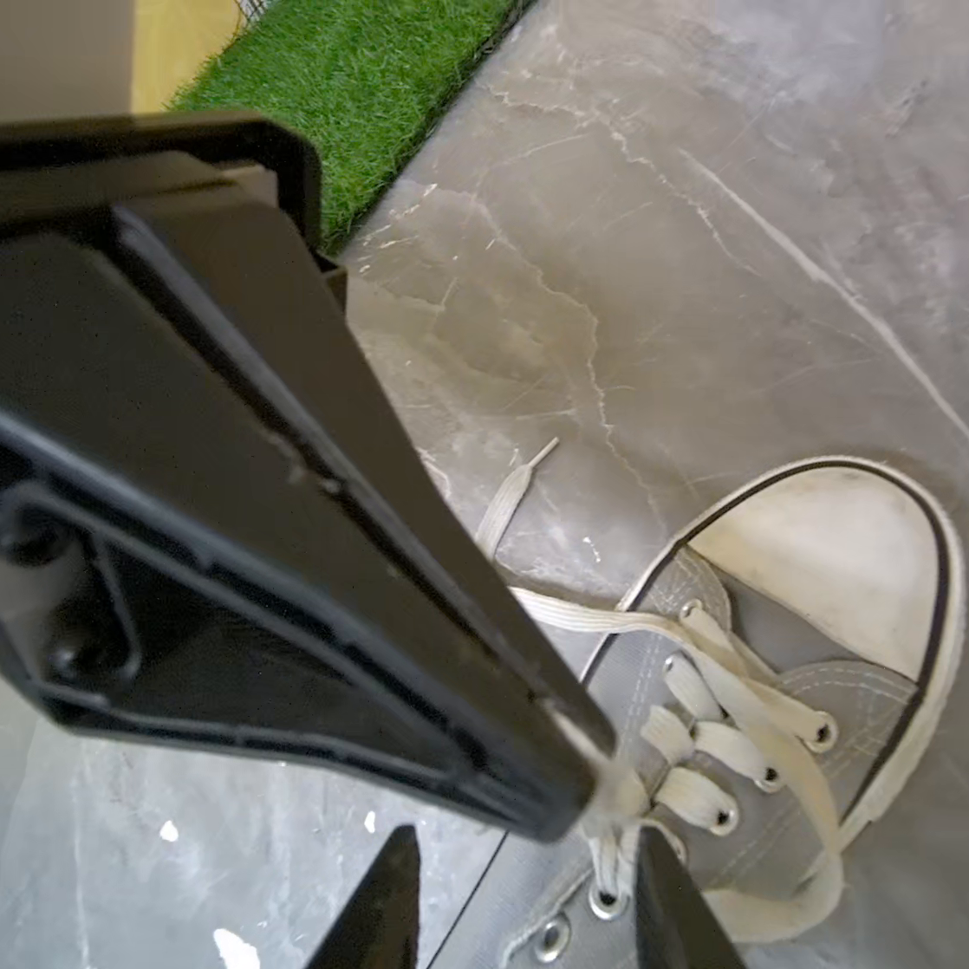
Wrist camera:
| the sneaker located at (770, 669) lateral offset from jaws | 7 cm right |
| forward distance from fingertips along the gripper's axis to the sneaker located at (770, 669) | 6 cm |
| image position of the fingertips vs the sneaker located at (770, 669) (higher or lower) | lower |
